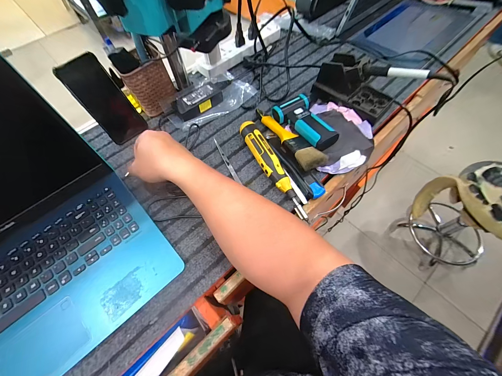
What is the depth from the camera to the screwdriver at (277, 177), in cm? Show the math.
Edge pixels: (244, 122), (307, 222)
Actual size across the line of sight ≈ 21.3 cm
Size in the image = sqrt((307 - 244)^2 + (222 - 122)^2) = 118 px
Focal length ≈ 220 px
Distance = focal length * actual size / size in the image = 220 * 21.3 / 118 = 39.7 cm
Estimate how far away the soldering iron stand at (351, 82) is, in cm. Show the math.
Edge pixels: (317, 74), (390, 103)
Actual size across the line of sight ≈ 16.7 cm
Size in the image = sqrt((390 - 317)^2 + (103 - 74)^2) = 79 px
Distance = focal length * actual size / size in the image = 220 * 16.7 / 79 = 46.5 cm
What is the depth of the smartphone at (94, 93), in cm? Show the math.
Edge pixels: (70, 60), (132, 138)
Actual size across the line of sight ≈ 19.7 cm
Size in the image = sqrt((132 - 70)^2 + (138 - 60)^2) = 100 px
Distance = focal length * actual size / size in the image = 220 * 19.7 / 100 = 43.3 cm
